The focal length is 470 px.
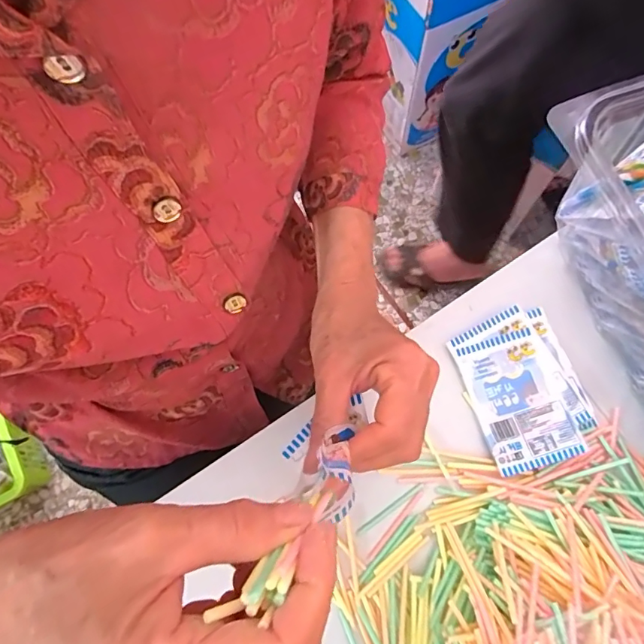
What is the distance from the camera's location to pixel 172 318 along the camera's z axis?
0.28 m

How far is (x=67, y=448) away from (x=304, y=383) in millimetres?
230

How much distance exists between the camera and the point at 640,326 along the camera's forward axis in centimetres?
34.3

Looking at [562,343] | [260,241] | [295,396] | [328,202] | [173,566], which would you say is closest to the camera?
[173,566]

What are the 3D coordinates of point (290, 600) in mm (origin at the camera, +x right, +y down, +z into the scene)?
(-10, 91, 152)

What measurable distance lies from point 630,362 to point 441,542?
208 mm

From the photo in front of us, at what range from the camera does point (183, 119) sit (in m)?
0.23

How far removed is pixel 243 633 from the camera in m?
0.14

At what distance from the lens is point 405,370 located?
0.25m

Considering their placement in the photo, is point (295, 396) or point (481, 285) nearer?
point (481, 285)

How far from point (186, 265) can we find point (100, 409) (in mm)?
175

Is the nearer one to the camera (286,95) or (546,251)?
(286,95)

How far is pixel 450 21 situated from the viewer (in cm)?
86.7

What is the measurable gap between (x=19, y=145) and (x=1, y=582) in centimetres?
16.1

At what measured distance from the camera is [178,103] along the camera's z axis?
0.23 meters

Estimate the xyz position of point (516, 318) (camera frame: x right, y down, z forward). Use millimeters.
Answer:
(160, -3, 382)

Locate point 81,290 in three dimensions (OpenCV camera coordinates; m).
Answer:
(-0.123, -0.016, 0.243)

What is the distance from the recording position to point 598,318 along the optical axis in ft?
1.27

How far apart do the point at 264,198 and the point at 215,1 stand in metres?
0.10

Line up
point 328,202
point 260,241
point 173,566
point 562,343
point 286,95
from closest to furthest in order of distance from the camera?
point 173,566 → point 286,95 → point 260,241 → point 328,202 → point 562,343

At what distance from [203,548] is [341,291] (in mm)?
181

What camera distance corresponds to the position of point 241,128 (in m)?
0.24

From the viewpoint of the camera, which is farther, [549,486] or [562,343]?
[562,343]
